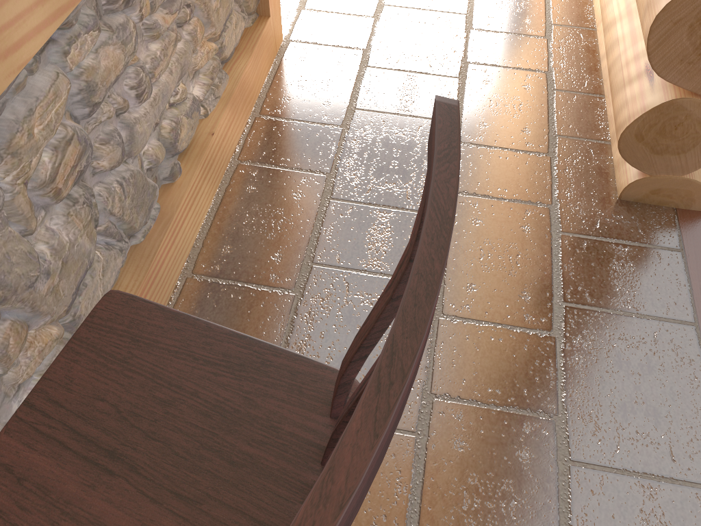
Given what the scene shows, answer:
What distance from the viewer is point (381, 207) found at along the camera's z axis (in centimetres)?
217

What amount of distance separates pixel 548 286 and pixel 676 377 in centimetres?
45

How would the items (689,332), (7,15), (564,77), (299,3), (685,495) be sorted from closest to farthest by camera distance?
(7,15), (685,495), (689,332), (564,77), (299,3)

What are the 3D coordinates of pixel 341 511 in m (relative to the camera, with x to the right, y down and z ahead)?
(0.00, 0.11, 0.27)

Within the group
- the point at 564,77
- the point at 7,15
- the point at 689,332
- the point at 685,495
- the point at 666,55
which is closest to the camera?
the point at 7,15

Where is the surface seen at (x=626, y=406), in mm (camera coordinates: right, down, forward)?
(783, 408, 1726)

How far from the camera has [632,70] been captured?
2.09m

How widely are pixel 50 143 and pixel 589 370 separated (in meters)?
1.55

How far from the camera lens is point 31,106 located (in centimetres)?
120

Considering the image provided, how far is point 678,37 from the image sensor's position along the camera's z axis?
172 cm

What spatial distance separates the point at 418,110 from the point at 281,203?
2.45 ft

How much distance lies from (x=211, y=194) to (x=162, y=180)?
0.25 meters

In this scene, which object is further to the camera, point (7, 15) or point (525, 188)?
point (525, 188)

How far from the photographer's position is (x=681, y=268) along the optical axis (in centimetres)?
203

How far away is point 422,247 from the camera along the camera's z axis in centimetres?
37

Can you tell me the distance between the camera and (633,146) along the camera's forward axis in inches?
79.7

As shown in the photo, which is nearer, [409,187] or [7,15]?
[7,15]

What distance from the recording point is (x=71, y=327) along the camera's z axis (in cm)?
148

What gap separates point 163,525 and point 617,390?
144 centimetres

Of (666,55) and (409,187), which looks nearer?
(666,55)

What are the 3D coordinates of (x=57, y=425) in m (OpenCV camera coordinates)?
(-0.37, 0.21, 0.77)

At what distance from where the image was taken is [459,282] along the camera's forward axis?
6.49ft

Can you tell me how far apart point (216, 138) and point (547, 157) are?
1254 mm
